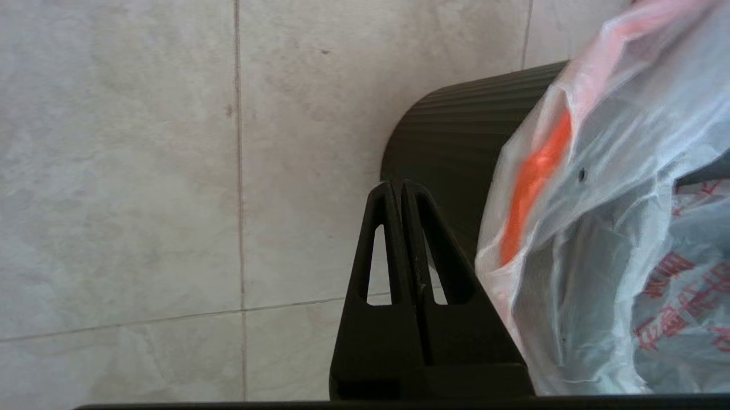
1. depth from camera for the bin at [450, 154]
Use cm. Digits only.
27.1
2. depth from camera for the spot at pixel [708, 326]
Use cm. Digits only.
25.6
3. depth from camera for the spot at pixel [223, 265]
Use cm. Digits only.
35.4
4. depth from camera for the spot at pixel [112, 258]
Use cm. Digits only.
32.0
